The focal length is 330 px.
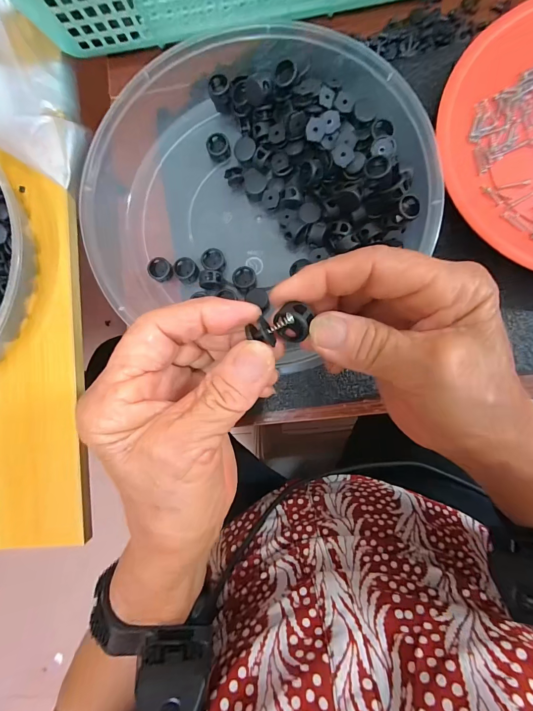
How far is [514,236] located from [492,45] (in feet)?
0.413

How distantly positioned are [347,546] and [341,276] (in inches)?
8.77

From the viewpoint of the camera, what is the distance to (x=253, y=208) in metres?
0.251

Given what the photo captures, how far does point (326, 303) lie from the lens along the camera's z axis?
16.2cm

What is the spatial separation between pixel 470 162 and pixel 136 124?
264mm

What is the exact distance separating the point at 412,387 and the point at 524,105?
250 mm

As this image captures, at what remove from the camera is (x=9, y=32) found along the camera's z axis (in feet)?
0.876

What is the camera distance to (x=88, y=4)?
232 mm

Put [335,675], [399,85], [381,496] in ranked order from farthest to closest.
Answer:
[381,496]
[399,85]
[335,675]

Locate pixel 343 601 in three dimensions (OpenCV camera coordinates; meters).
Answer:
(0.051, 0.165, 0.218)

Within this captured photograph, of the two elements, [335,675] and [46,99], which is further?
[46,99]

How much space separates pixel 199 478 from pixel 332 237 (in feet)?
0.597

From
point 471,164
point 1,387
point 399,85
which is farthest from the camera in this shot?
point 1,387

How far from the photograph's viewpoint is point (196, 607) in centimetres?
19.6

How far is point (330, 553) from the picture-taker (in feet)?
0.839

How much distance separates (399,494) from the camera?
1.012ft

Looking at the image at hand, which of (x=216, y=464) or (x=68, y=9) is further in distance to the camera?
(x=68, y=9)

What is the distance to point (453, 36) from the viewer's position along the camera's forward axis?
24.9cm

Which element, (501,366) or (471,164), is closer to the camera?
(501,366)

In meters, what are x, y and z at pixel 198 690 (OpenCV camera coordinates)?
(-0.032, 0.158, 0.153)

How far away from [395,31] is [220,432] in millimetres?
331

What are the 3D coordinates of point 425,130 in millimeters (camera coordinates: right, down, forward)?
(102, -145, 209)

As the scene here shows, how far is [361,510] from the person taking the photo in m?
0.291
